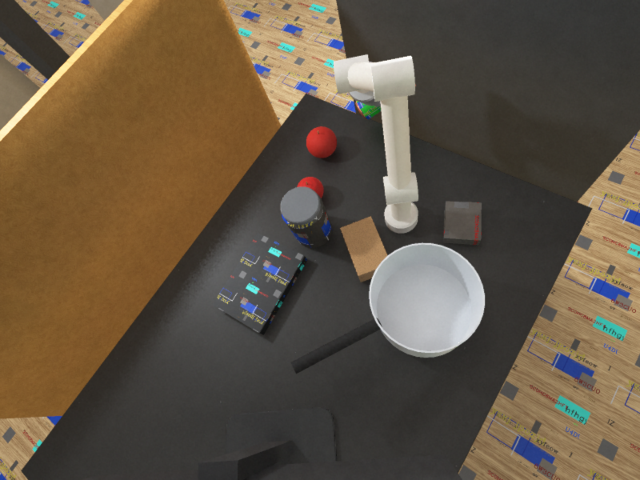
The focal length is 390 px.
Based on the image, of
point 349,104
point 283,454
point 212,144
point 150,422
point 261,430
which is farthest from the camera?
point 349,104

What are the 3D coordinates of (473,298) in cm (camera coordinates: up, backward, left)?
(-11.4, -76.1, -29.6)

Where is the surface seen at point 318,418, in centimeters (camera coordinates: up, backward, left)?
(-34.5, -76.2, 0.2)

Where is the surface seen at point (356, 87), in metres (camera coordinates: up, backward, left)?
(0.259, -0.670, -0.062)

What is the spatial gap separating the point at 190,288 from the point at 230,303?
0.431 feet

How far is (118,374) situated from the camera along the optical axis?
889 mm

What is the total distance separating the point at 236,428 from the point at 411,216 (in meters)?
0.565

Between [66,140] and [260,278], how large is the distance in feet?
1.589

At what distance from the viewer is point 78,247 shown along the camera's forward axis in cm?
93.8

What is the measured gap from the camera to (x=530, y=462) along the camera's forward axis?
1301 mm

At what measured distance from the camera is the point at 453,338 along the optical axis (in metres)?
0.772

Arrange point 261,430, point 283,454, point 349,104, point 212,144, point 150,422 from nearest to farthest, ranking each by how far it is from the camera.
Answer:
point 283,454, point 261,430, point 150,422, point 212,144, point 349,104

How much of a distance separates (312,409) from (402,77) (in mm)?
616

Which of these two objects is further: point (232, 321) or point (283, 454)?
point (232, 321)

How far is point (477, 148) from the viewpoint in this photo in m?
1.202

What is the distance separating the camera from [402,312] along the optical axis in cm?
81.0

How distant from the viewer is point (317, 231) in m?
0.830

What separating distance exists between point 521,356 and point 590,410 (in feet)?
0.846

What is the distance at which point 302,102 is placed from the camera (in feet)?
3.518

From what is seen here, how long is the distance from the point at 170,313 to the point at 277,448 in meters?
0.417

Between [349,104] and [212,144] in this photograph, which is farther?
[349,104]

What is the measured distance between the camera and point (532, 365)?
140.4 centimetres

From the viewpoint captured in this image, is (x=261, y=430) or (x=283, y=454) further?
(x=261, y=430)
